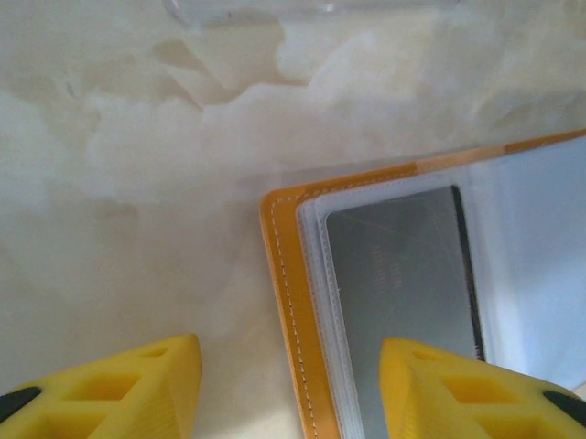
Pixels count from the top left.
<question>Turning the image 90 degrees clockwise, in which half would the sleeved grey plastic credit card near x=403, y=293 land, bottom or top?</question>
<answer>bottom</answer>
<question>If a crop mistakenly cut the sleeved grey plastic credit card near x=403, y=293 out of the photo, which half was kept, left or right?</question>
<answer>left</answer>
